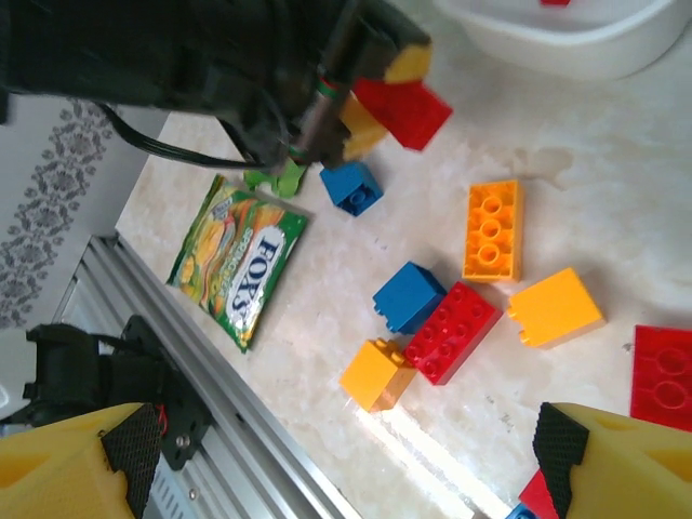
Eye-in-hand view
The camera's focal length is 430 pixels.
1. To end up at the red lego near (454,329), does the metal rail near (196,357) have to move farther from the camera or closer to it?
closer
2. In the wrist camera image, does the red lego near (454,329) need to be moved right or left to be at the metal rail near (196,357)?
left
